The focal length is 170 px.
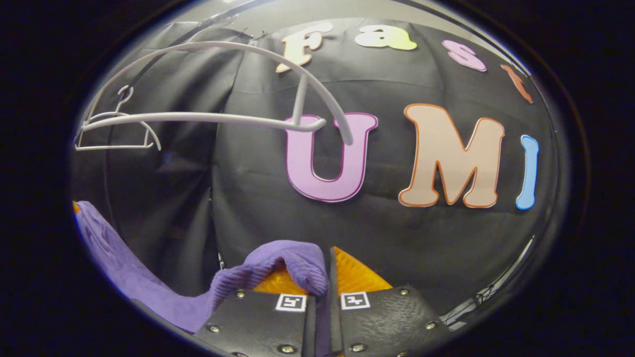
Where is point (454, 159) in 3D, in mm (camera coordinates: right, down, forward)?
(365, -59, 322)

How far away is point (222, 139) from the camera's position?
61.2 cm

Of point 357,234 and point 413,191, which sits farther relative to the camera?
point 357,234

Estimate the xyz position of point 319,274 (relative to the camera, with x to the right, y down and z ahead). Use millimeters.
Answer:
(1, 73, 93)

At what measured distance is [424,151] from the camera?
0.36 m

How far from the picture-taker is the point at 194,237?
20.86 inches

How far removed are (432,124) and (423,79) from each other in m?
0.19

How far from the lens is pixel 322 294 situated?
0.07 meters

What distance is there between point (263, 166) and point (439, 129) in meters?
0.57

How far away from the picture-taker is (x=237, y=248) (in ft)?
1.94

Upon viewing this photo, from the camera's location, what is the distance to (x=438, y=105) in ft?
1.08

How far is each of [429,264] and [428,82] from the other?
2.088 feet

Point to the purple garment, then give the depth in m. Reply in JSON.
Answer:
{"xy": [293, 264], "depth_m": 0.099}

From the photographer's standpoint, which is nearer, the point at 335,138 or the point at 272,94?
the point at 335,138

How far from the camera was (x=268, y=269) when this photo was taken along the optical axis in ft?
0.33

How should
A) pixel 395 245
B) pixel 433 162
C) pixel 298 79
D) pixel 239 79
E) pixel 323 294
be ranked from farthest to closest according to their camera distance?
pixel 239 79
pixel 298 79
pixel 395 245
pixel 433 162
pixel 323 294

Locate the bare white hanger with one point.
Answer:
(237, 101)

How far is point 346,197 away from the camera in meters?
0.46

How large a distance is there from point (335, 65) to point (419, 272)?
2.762 feet
